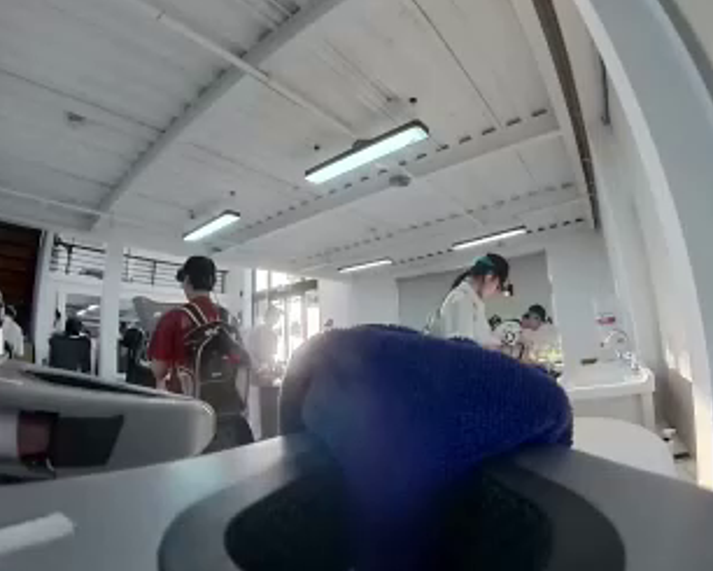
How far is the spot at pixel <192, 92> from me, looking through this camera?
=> The camera is 2222 millimetres from the spot at pixel <192, 92>.
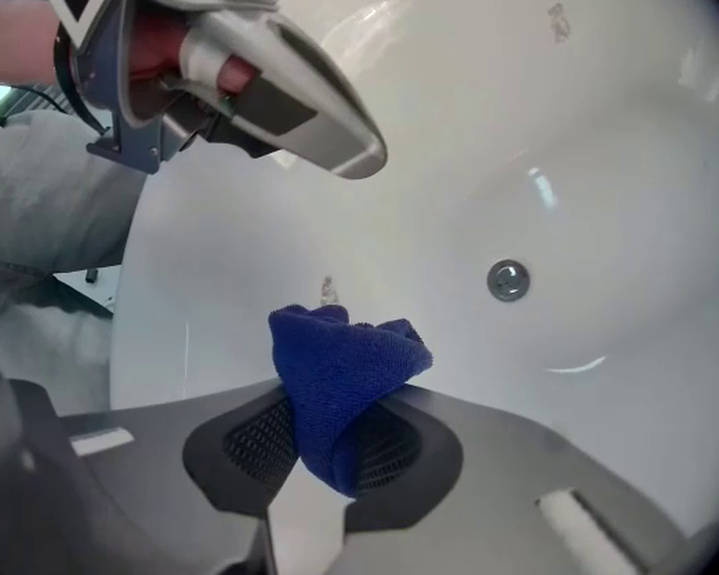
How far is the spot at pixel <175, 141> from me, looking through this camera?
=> The camera is 70 millimetres from the spot at pixel <175, 141>.
